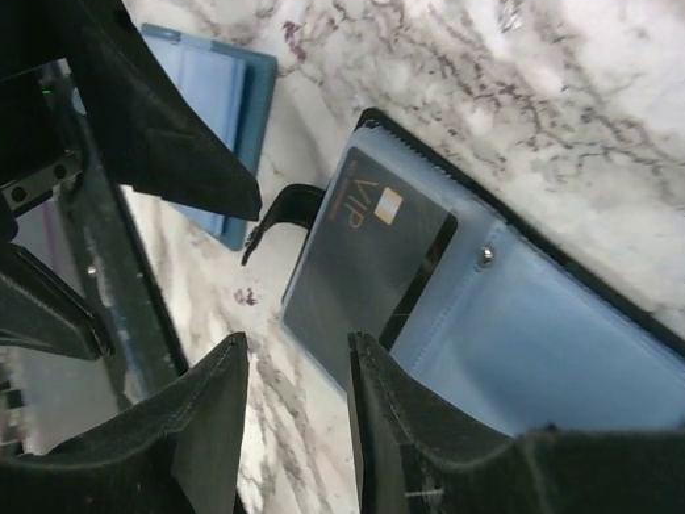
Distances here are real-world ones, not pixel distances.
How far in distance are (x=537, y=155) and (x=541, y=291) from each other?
0.136 ft

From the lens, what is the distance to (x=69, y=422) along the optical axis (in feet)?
1.91

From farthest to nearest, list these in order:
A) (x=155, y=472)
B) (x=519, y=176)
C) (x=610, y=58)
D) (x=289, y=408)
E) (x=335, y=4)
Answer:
(x=289, y=408)
(x=335, y=4)
(x=519, y=176)
(x=610, y=58)
(x=155, y=472)

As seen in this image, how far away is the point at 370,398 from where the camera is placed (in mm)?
98

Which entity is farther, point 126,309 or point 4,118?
point 126,309

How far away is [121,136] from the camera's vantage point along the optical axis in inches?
7.47

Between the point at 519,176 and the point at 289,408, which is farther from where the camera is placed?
the point at 289,408

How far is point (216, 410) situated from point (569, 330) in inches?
3.97

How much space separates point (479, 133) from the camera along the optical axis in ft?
0.57

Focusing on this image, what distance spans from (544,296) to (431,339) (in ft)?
0.14

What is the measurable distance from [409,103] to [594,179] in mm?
75

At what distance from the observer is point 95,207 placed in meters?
0.46

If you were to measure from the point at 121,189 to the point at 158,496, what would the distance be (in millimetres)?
403

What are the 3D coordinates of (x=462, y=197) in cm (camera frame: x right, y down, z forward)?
(3.8, -1.9, 16.9)

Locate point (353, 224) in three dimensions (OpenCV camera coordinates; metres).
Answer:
(0.004, -0.012, 0.194)

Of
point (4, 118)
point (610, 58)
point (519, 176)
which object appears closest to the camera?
point (610, 58)

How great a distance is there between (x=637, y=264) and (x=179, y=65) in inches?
10.39

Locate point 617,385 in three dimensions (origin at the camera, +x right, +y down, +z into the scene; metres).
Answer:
(0.072, 0.034, 0.137)

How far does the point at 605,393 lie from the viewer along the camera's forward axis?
139 millimetres

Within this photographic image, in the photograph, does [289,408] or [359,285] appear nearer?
[359,285]

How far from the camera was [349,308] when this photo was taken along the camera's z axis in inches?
7.85

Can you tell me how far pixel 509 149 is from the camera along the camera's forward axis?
16.7cm

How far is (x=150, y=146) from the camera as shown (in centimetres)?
18.6
